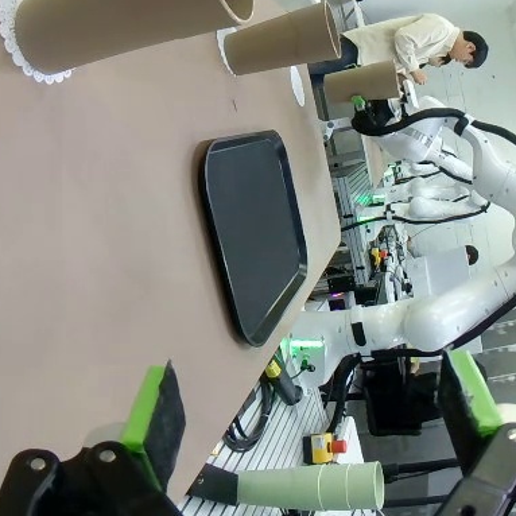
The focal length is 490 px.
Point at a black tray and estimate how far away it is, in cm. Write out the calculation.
Pixel: (245, 179)
Opposite edges: (235, 137), (275, 324)
Span in the image = sqrt((275 - 235)^2 + (324 - 137)^2) = 191 px
True span ≈ 27.2 cm
Distance from the camera = focal length * true span / span in the image = 490 * 27.2 / 191 = 69.8 cm
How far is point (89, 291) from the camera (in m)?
0.337
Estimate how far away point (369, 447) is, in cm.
358.7
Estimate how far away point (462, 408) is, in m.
0.102
